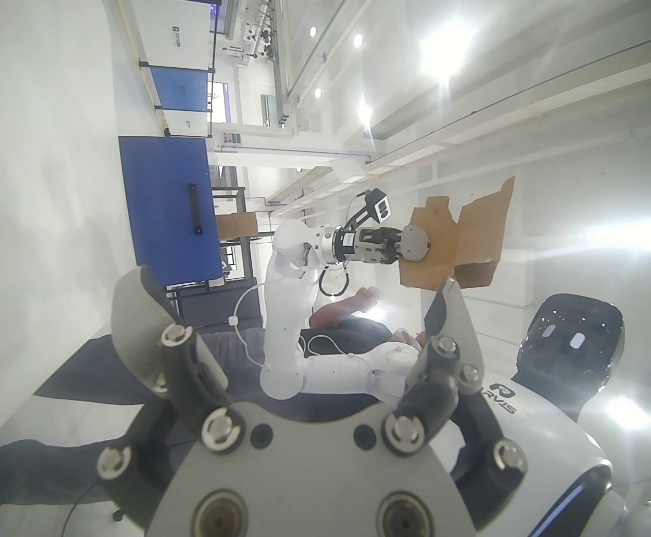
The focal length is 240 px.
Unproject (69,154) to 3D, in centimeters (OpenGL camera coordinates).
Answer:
(-32.1, 14.8, -29.1)

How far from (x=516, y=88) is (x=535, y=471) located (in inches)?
206.88

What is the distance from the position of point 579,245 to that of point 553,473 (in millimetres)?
5145

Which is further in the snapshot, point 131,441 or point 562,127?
point 562,127

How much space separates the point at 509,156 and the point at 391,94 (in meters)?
2.462

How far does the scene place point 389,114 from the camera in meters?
4.969

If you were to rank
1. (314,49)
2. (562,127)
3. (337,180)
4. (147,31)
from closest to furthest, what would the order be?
(147,31)
(562,127)
(314,49)
(337,180)

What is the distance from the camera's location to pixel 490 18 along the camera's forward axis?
9.928 ft

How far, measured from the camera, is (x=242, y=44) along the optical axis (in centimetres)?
577.6

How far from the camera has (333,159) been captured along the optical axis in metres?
6.534

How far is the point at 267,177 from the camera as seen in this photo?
23.887ft

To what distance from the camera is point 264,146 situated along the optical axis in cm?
598.8

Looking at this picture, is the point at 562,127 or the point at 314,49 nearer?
the point at 562,127

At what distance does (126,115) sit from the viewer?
2.823 meters

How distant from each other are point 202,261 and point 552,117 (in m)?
5.356

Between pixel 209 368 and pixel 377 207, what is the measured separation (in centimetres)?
44.8

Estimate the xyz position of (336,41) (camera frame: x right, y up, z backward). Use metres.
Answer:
(0.406, 4.466, -4.580)

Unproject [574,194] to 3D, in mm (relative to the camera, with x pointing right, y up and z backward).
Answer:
(3946, 1121, -3417)

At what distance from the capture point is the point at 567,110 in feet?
10.653

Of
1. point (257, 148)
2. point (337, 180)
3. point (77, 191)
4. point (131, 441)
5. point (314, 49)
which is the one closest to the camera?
point (131, 441)

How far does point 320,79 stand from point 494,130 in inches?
154.42

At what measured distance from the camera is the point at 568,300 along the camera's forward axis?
48.8 centimetres

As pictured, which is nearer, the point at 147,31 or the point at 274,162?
the point at 147,31
